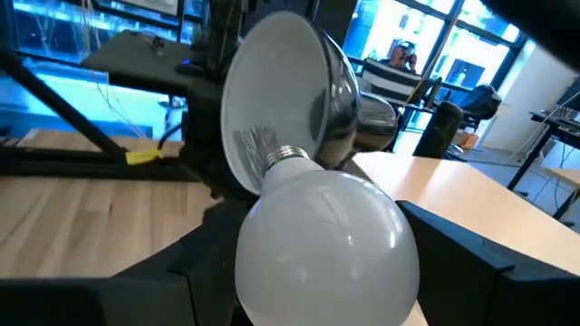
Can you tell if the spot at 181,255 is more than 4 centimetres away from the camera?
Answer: Yes.
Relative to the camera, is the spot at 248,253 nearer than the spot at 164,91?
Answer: Yes.
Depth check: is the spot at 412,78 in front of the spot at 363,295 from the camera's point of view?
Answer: No.
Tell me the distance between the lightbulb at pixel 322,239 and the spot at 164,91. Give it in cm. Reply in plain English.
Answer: My estimate is 90.5 centimetres.
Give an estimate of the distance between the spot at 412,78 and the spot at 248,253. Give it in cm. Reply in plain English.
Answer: That's roughly 262.2 centimetres.
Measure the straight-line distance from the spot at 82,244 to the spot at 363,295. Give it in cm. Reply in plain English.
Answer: Best guess: 49.1 centimetres.
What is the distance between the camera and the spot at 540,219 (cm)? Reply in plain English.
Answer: Around 99.3 centimetres.
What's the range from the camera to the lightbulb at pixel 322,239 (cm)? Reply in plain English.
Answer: Somewhere near 7.3 centimetres.
